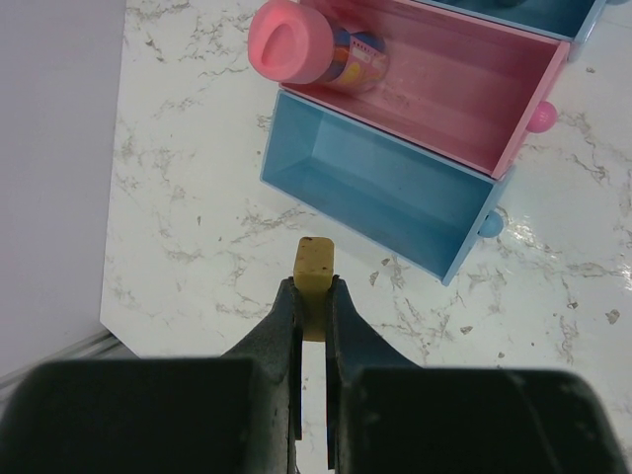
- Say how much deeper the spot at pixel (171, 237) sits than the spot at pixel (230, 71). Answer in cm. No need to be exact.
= 11
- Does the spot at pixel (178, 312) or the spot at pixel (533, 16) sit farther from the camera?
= spot at pixel (178, 312)
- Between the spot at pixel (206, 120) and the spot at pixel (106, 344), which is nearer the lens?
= spot at pixel (206, 120)
